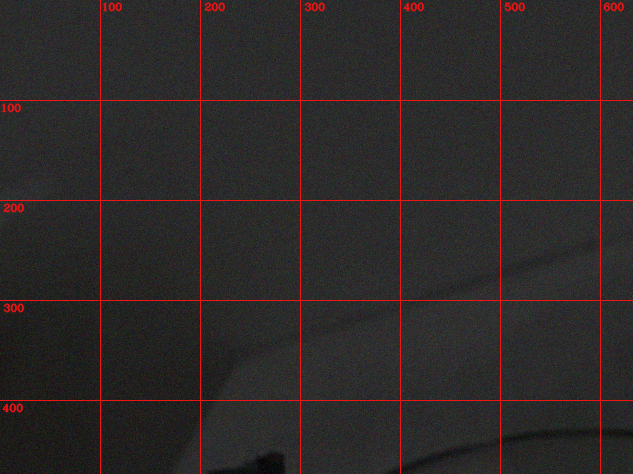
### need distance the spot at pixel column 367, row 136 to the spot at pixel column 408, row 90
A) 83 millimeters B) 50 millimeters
B

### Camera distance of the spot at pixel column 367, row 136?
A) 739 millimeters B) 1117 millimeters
A

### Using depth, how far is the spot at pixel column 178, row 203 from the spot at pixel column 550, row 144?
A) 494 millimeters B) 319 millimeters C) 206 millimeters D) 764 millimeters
B

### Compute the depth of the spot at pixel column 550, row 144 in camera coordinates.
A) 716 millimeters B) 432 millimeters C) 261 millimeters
A

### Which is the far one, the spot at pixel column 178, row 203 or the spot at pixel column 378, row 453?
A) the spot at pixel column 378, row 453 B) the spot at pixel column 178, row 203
B

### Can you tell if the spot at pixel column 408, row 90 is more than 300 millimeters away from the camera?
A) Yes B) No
A

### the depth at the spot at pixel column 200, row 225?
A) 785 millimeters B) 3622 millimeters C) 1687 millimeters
A

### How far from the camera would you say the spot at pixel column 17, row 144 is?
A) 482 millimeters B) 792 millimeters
B

